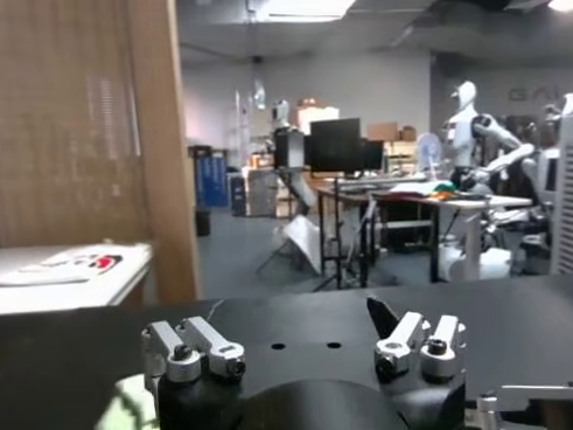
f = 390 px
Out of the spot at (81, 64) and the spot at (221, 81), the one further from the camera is the spot at (221, 81).
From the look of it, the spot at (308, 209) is 4.1 meters from the camera.
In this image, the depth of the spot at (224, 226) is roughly 6.0 meters.
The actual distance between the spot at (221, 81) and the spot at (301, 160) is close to 4.8 meters.
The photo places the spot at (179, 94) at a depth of 1.0 meters.
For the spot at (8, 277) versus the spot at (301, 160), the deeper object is the spot at (301, 160).
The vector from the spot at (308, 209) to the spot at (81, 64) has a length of 3.0 meters.
